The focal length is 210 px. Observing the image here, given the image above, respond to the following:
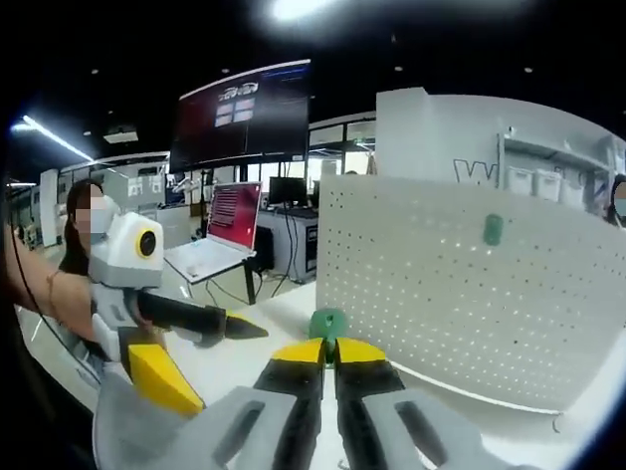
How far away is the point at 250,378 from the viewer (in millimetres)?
327

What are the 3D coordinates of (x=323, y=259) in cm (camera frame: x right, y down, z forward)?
(2.5, 5.5, 47.2)

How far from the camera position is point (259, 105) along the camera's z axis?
1.851ft

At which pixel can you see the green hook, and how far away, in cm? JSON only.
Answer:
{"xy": [327, 322], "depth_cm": 13.2}

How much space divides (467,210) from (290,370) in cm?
29.9

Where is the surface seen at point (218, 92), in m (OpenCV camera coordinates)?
(-0.357, -0.525, 0.587)

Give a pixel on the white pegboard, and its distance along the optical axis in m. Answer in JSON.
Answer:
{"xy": [463, 283], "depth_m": 0.255}

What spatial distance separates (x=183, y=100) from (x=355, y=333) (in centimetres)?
103.7

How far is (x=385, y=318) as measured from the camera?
1.208ft

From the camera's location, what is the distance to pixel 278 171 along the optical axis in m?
5.481

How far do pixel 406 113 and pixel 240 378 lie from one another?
3.077 m

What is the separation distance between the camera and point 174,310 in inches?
6.57

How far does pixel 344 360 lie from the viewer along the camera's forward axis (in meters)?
0.080

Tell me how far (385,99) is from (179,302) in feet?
10.596

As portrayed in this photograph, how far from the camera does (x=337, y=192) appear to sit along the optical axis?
1.363ft

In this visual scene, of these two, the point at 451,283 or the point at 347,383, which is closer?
the point at 347,383

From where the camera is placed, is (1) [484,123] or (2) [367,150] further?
(2) [367,150]

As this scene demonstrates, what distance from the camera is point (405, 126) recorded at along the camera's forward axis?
2347 mm

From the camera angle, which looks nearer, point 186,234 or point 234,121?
point 234,121
